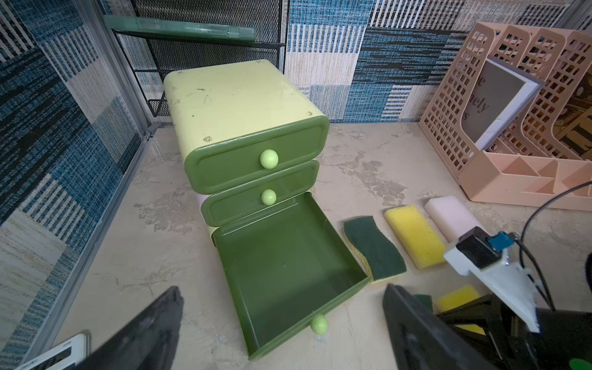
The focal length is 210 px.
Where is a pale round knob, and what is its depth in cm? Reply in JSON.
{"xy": [268, 158], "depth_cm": 27.2}
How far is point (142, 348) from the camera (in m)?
0.066
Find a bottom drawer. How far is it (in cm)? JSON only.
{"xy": [293, 270], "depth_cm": 36.4}
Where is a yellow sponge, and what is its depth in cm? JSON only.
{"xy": [424, 245], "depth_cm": 38.8}
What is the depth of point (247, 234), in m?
0.401
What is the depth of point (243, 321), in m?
0.302
